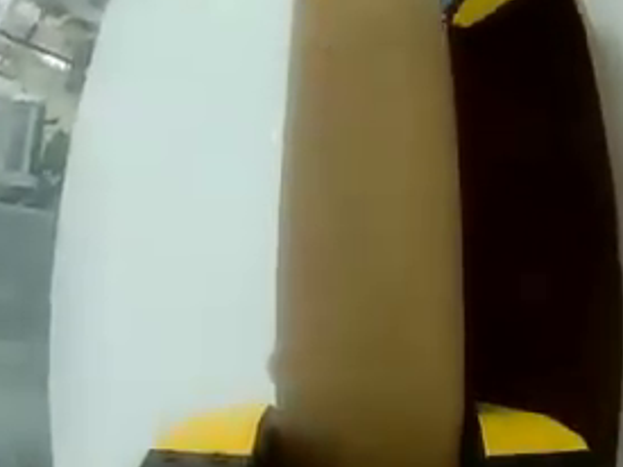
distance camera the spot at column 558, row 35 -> Somewhere near 18.7 centimeters.
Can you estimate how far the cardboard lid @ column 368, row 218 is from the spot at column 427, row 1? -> Roughly 5.5 centimeters in a straight line.
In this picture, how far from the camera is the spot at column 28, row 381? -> 76.2 centimeters or so.
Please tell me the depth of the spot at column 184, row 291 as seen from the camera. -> Approximately 50.2 centimeters.
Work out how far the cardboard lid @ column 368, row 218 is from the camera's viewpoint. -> The depth is 9.7 centimeters.
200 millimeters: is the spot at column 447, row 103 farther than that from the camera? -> No.
